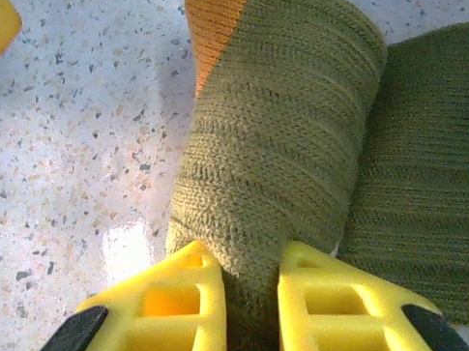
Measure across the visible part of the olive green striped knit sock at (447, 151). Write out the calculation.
Physical size ~ 9.0 cm
Opposite edges: (447, 28), (447, 315)
Apparent size = 315 - 28 = 287 px
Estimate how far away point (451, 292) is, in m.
0.10
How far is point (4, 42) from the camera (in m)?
0.10
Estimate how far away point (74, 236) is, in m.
0.13
